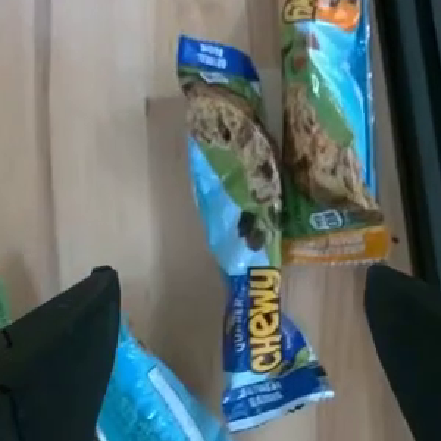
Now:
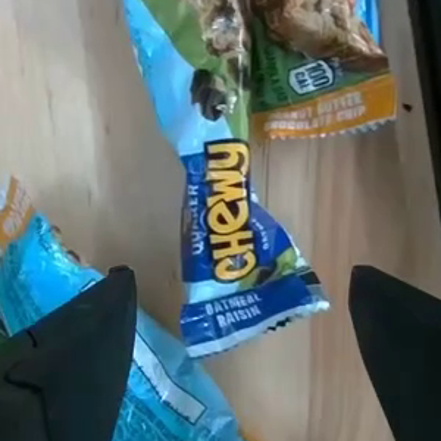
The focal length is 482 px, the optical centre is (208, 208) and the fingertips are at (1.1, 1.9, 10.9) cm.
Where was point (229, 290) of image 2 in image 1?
[259, 379]
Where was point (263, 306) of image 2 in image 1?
[284, 392]
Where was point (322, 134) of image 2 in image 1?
[332, 262]
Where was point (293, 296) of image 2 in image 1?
[306, 385]
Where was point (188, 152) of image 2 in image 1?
[235, 273]
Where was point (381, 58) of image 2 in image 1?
[377, 212]
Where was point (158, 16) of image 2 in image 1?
[214, 167]
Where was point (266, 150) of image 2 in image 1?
[288, 271]
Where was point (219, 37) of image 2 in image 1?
[262, 190]
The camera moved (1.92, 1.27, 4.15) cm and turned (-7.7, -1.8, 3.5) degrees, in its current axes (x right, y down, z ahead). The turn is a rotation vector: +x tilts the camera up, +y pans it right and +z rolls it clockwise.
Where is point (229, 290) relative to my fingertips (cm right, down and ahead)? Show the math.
Match in image 1: (259, 379)
Lens distortion: small
Without the rotation = (259, 379) rotated by (7.7, 1.8, -3.5) degrees = (280, 306)
Shift in x = 280 − 229 = 51 px
Pixels from centre = 280 − 208 = 72 px
Depth = (focal length × move right − pixels from centre × move ahead) / shift = (482 × 1.92 − 72 × 4.15) / 51 = (925.44 − 298.8) / 51 = 626.64 / 51 = 12.3 cm
Right of the camera = (x − centre x) × depth / focal length = (229 − 208) × 12.3 / 482 = 0.5 cm
Down from the camera = (y − centre y) × depth / focal length = (290 − 208) × 12.3 / 482 = 2.1 cm
Offset = (right, down, depth) − fingertips = (0.5, 2.1, 12.3) − (1.1, 1.9, 10.9) = (-0.6, 0.2, 1.4) cm
Would the fingertips close on that exact spot? maybe
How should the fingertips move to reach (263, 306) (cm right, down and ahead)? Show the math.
Match in image 1: (284, 392)
Lens distortion: small
Without the rotation = (284, 392) rotated by (7.7, 1.8, -3.5) degrees = (305, 317)
Shift in x = 305 − 263 = 42 px
Pixels from centre = 305 − 208 = 97 px
Depth = (focal length × move right − pixels from centre × move ahead) / shift = (482 × 1.92 − 97 × 4.15) / 42 = (925.44 − 402.55) / 42 = 522.89 / 42 = 12.4 cm
Right of the camera = (x − centre x) × depth / focal length = (263 − 208) × 12.4 / 482 = 1.4 cm
Down from the camera = (y − centre y) × depth / focal length = (306 − 208) × 12.4 / 482 = 2.5 cm
Offset = (right, down, depth) − fingertips = (1.4, 2.5, 12.4) − (1.1, 1.9, 10.9) = (0.3, 0.6, 1.5) cm
Would the fingertips close on that exact spot? maybe
